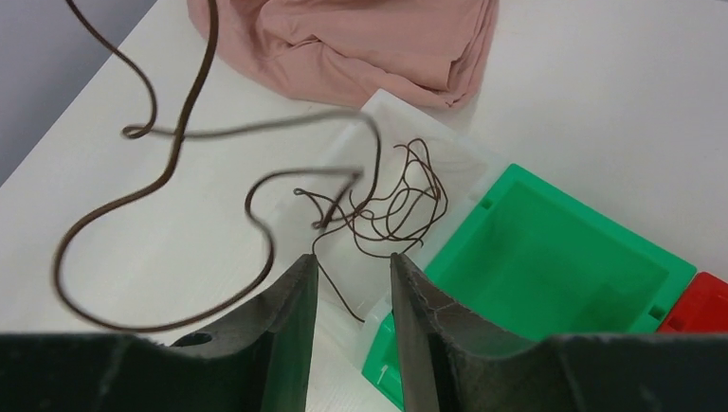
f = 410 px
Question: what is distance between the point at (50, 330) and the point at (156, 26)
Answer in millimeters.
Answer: 406 mm

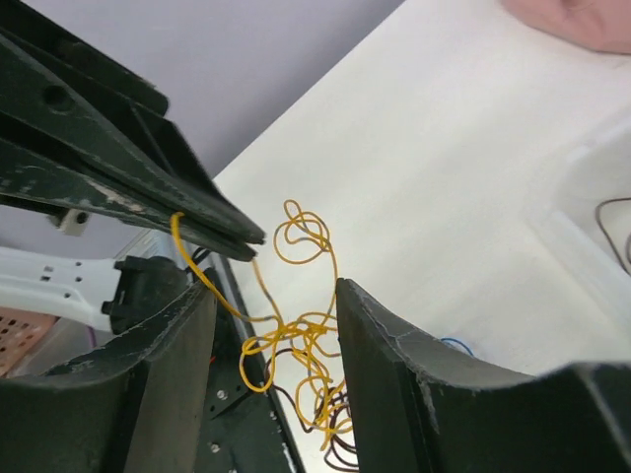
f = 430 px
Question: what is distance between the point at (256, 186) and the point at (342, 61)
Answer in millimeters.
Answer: 233 mm

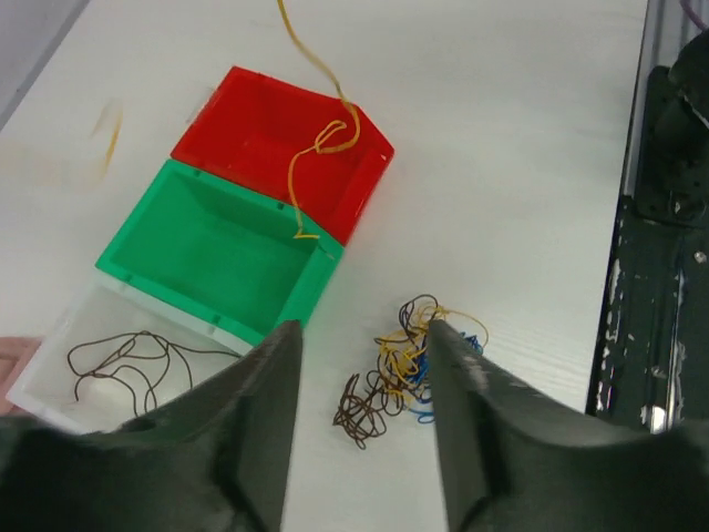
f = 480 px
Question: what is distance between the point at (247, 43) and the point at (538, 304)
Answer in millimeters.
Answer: 466 mm

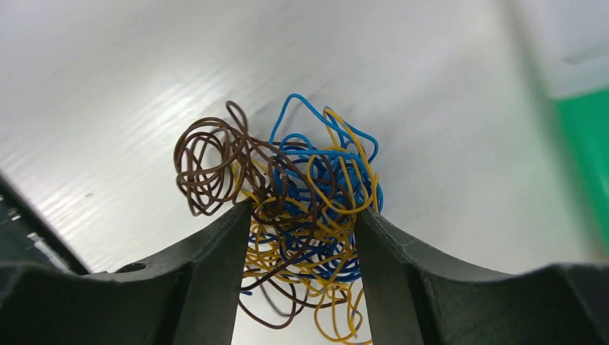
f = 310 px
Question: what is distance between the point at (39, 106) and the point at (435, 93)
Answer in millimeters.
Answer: 219 mm

